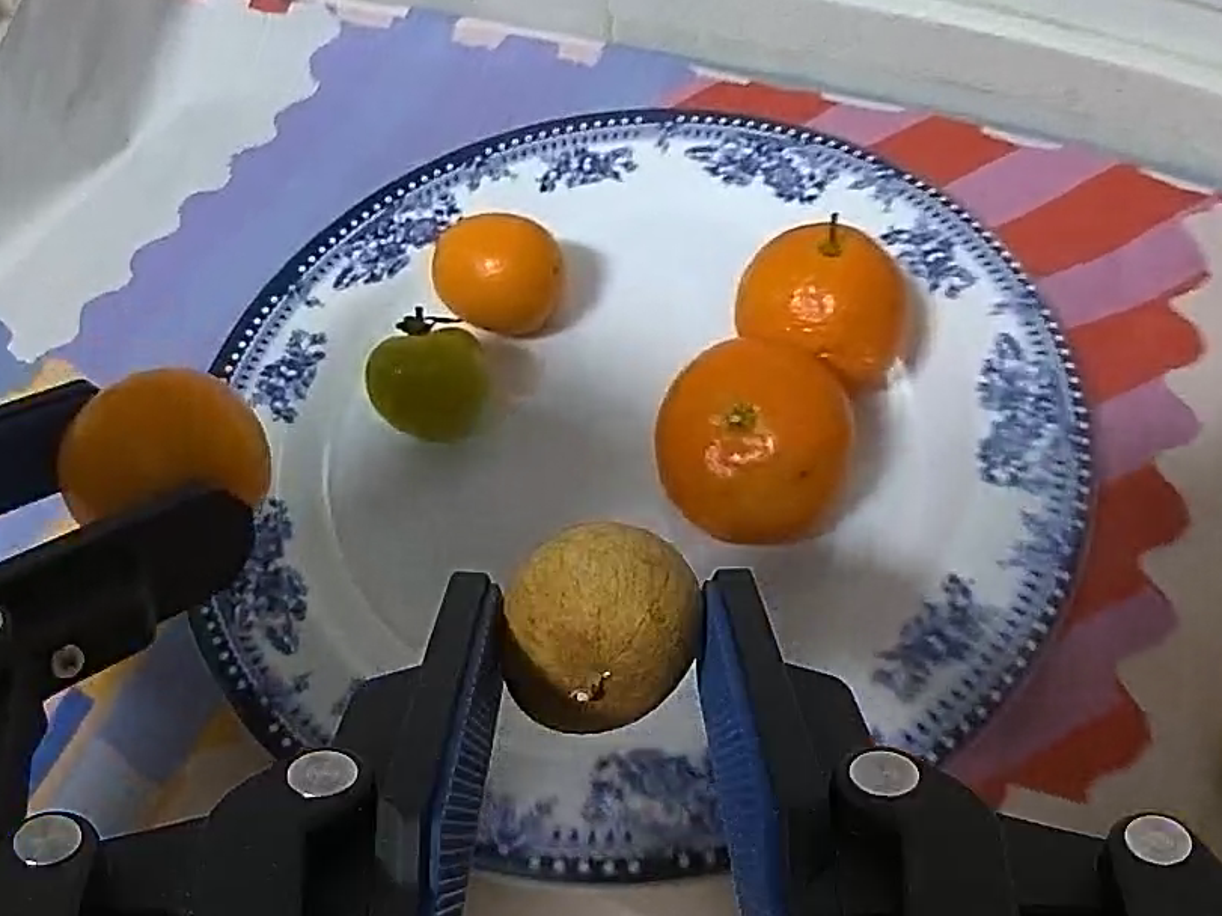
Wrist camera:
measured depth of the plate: 0.176 m.
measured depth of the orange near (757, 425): 0.176 m.
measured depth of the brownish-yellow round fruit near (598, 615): 0.109 m.
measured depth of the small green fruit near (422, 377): 0.214 m.
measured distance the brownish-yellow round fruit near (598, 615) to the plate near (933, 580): 0.096 m.
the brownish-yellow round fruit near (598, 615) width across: 0.024 m.
